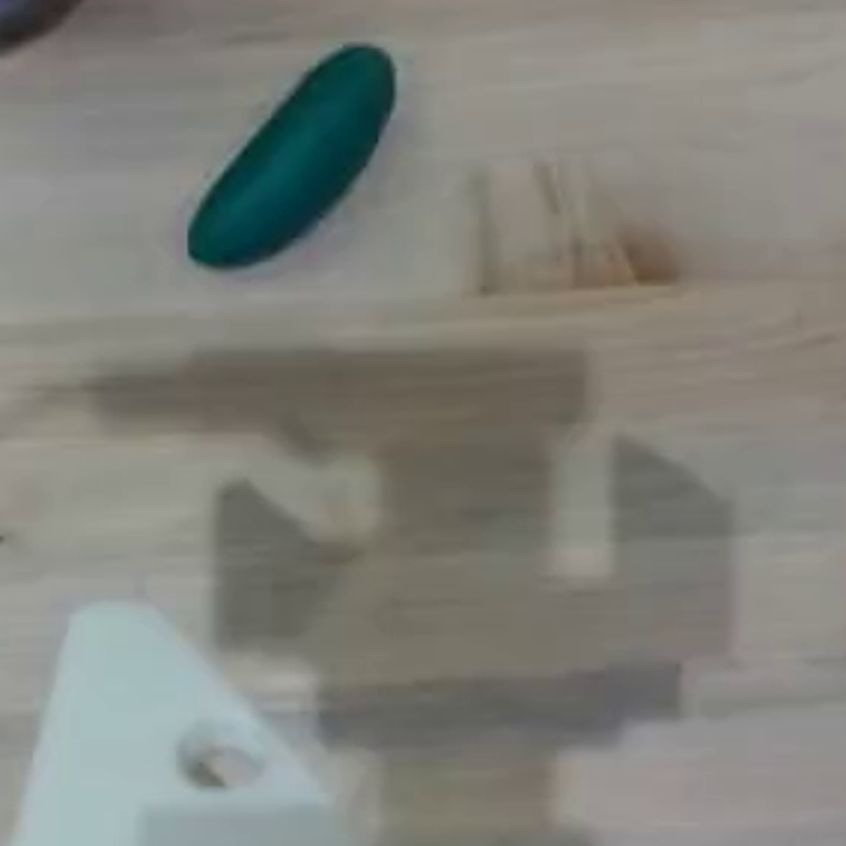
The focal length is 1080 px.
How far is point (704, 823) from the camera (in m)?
0.401
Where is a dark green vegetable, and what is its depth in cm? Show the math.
Position in the image: (299, 156)
Edges: (209, 268), (391, 59)
Size in the image = sqrt((391 - 209)^2 + (268 - 59)^2) = 277 px
True size: about 9.7 cm
Distance = focal length * true size / size in the image = 1080 * 9.7 / 277 = 37.8 cm
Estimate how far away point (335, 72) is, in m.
0.375
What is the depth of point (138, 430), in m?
0.402
